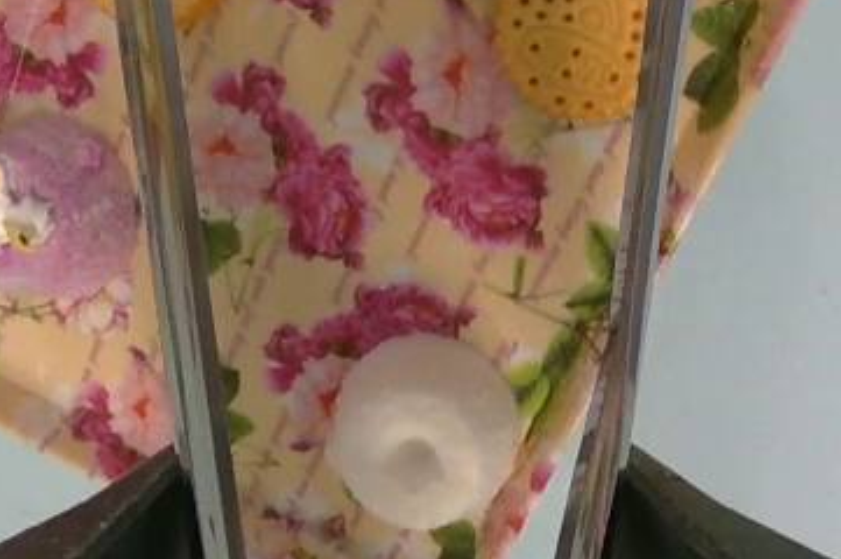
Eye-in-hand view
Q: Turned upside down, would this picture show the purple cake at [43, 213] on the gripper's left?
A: no
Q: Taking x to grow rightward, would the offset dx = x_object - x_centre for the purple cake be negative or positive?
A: negative
